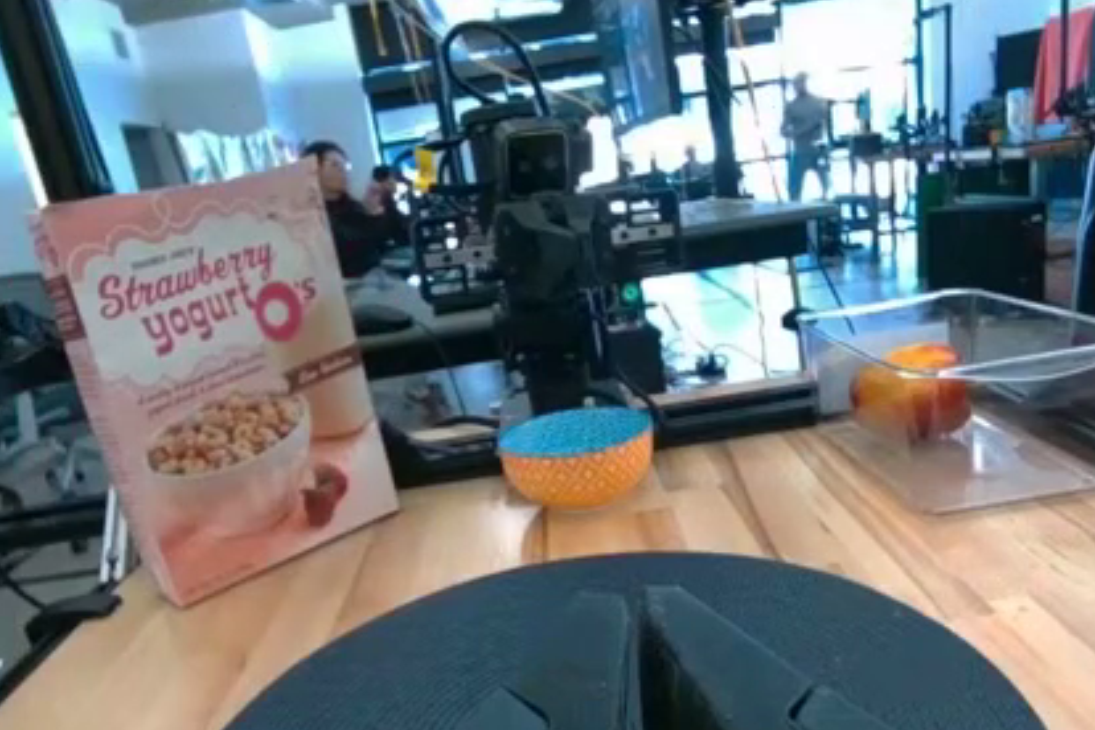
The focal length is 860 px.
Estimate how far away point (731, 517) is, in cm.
59.9
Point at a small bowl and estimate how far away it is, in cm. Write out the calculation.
Pixel: (577, 453)
Endpoints: (501, 458), (649, 458)
Size in the image = 649 - 501 = 148 px
True size ≈ 11.3 cm
Depth = focal length * true size / size in the image = 860 * 11.3 / 148 = 65.7 cm
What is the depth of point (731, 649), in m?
0.084
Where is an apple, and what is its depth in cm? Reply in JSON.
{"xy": [913, 405], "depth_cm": 56.2}
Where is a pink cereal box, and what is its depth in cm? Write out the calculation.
Pixel: (202, 308)
Endpoints: (169, 191), (271, 563)
Size in the image = sqrt((271 - 169)^2 + (563 - 191)^2) = 386 px
True size ≈ 26.7 cm
Depth = focal length * true size / size in the image = 860 * 26.7 / 386 = 59.5 cm
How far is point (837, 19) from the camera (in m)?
4.459
